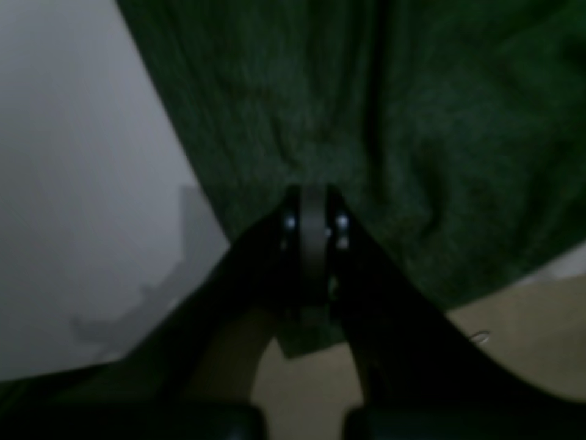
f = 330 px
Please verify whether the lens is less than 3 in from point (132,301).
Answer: no
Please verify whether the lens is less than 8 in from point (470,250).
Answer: yes
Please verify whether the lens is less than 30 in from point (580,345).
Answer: no
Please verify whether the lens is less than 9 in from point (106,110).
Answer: yes
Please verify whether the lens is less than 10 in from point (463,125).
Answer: yes
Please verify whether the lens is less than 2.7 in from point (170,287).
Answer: no
